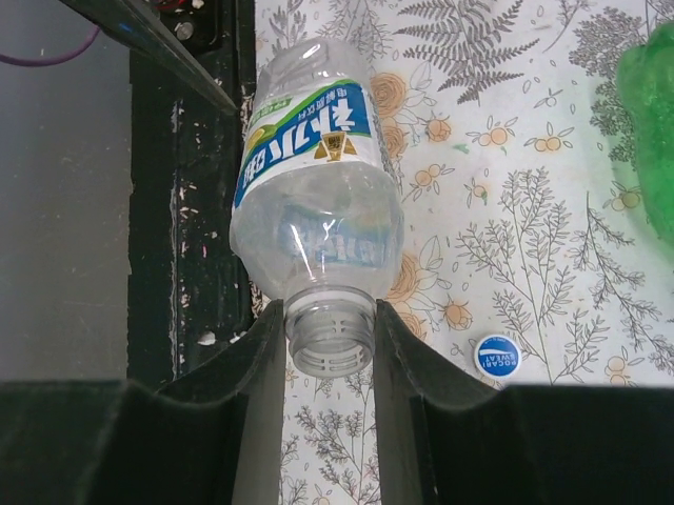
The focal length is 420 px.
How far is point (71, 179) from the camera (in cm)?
43.8
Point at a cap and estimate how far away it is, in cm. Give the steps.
Pixel: (497, 351)
Opposite edges: (474, 357), (520, 357)
Span in the image = 520 - 474 = 46 px
Real span ≈ 2.9 cm
Depth = focal length · real span / span in the image = 420 · 2.9 / 46 = 26.5 cm
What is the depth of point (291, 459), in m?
0.310
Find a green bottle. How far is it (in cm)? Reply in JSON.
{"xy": [647, 65], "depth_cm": 22.4}
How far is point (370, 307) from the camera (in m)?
0.135
